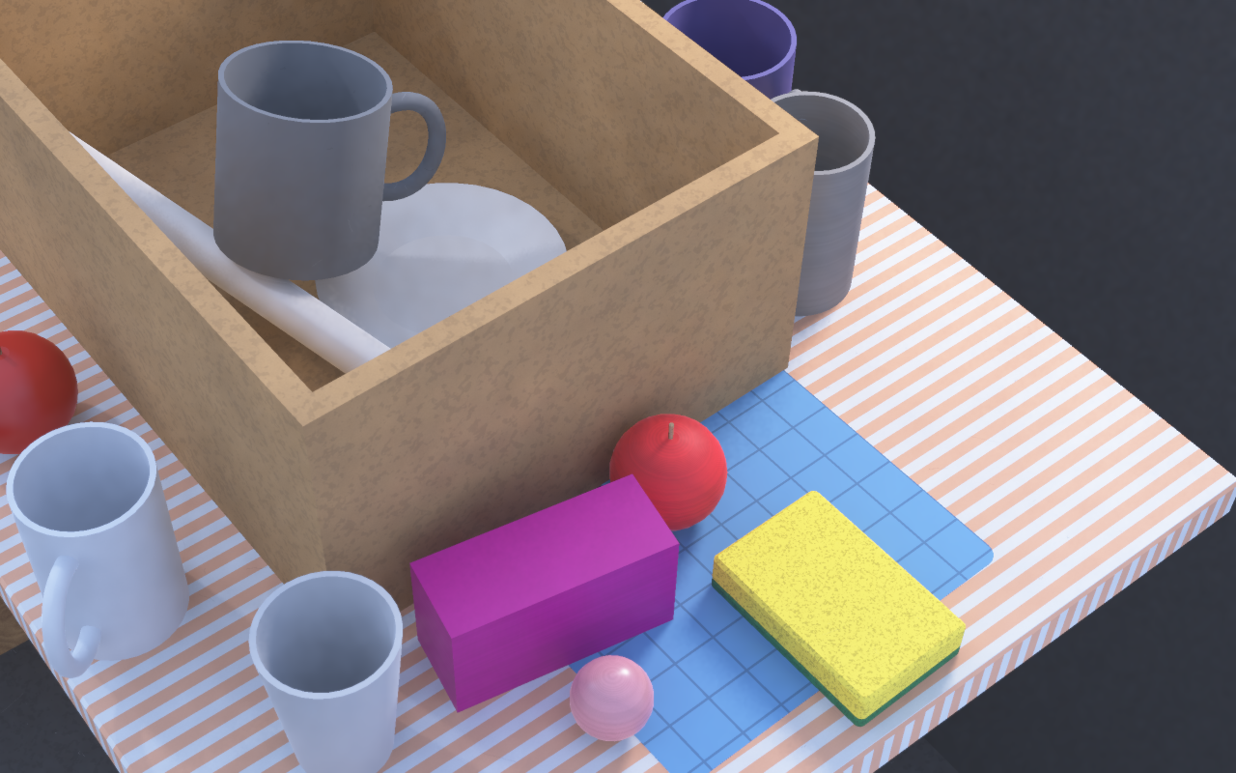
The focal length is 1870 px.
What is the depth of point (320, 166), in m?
0.96
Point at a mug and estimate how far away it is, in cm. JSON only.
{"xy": [105, 564], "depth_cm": 85.4}
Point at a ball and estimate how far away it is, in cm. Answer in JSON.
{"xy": [611, 698], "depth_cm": 85.9}
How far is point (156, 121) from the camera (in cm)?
115.5
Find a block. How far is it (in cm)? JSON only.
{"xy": [545, 591], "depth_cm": 86.4}
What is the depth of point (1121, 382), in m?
1.44
